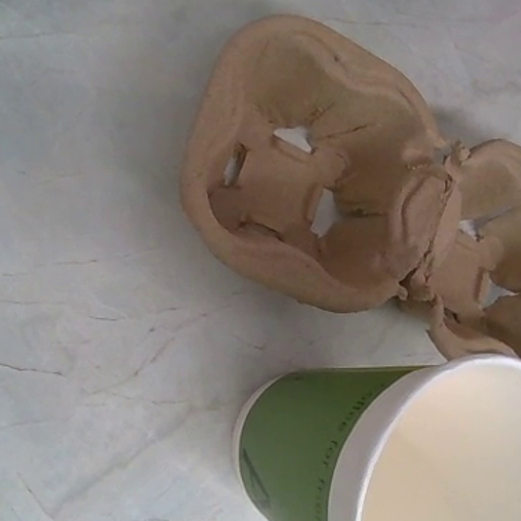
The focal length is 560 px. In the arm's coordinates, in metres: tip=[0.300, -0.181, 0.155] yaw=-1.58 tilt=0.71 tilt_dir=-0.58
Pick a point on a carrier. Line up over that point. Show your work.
Carrier: at (384, 202)
Spot straight below the gripper: (96, 409)
Offset right in the image ~ 0.111 m
Offset up in the image ~ 0.084 m
Image right, in the arm's axes = (cos(yaw), sin(yaw)) = (cos(-1.58), sin(-1.58)) = (-0.009, -1.000)
Image up, in the arm's axes = (-sin(yaw), cos(yaw)) = (1.000, -0.009)
Move = offset right * image right + offset up * image up = 0.111 * (-0.009, -1.000) + 0.084 * (1.000, -0.009) = (0.083, -0.112) m
Target = tip + move = (0.300, -0.181) + (0.083, -0.112) = (0.383, -0.293) m
Distance to move = sqrt(0.083**2 + (-0.112)**2) = 0.139 m
Already lined up (within 0.02 m)? 0.139 >= 0.02, so no
